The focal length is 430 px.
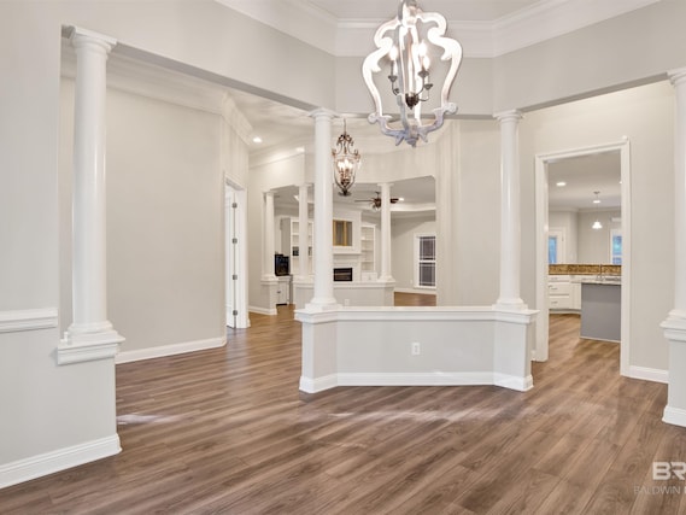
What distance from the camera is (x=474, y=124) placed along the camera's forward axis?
542 centimetres

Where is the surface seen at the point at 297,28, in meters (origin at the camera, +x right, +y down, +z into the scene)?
(-0.39, -1.97, 3.68)

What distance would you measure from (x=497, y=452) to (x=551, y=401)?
49.1 inches

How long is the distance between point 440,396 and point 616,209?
11.1 m

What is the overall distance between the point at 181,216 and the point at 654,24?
16.5ft

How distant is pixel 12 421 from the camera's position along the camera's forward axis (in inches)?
90.7

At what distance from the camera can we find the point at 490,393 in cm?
376

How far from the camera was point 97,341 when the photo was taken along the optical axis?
8.36ft

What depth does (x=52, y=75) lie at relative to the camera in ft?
7.96

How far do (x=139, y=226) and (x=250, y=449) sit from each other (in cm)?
329

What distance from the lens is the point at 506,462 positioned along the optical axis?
2.53 metres

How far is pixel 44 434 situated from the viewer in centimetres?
240

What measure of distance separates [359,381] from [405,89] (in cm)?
265

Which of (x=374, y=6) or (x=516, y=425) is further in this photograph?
(x=374, y=6)

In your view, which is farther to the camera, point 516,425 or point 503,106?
point 503,106

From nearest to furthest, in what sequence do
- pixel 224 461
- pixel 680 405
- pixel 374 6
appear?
pixel 224 461, pixel 680 405, pixel 374 6

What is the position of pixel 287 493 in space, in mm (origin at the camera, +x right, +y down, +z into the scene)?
(-286, 1220, 2210)

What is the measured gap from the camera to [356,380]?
4.01 metres

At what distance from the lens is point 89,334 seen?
2550 mm

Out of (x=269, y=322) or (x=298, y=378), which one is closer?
(x=298, y=378)

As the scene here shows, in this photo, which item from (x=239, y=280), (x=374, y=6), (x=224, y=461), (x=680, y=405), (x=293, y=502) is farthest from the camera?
(x=239, y=280)

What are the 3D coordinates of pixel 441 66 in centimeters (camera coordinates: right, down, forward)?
(92, -178, 398)

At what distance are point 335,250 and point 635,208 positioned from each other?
822 centimetres
